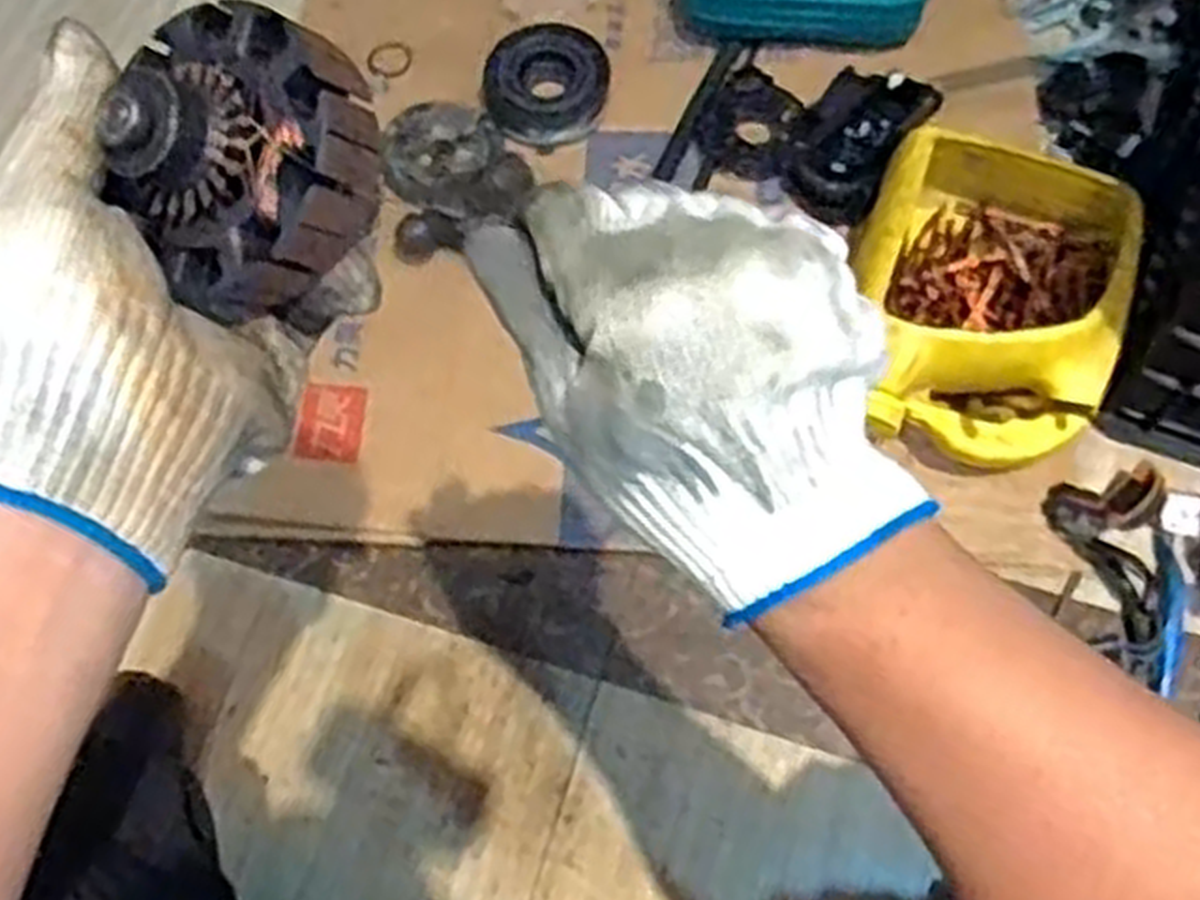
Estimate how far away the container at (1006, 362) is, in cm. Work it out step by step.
Opposite edges: (984, 139), (984, 471)
Physical span ≈ 23.2 cm
Span in the image = 471 - 139 = 332 px
Focal length ≈ 1220 px
Distance = focal length × physical span / span in the image = 1220 × 23.2 / 332 = 85.3 cm
